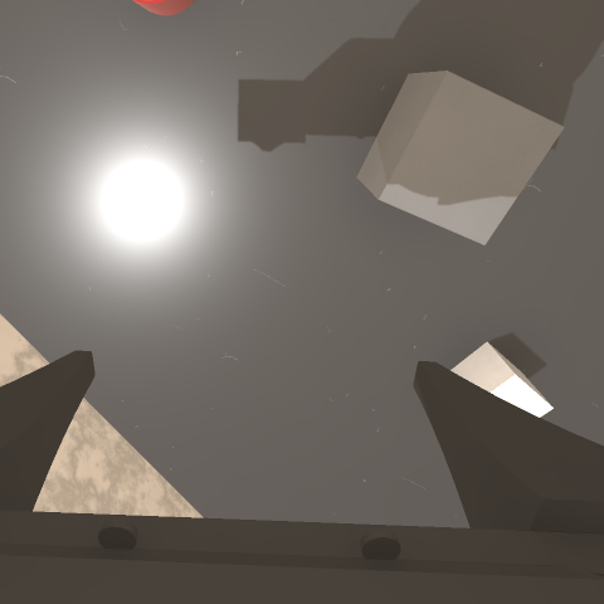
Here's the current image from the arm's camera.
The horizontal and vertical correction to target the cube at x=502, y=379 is 132mm to the right and 79mm down.
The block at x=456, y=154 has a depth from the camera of 175mm.
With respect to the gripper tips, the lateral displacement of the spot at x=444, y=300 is 107mm to the right.
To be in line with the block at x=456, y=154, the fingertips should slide 77mm to the right.
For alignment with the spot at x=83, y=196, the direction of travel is left.
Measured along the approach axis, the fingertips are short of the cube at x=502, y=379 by 112mm.
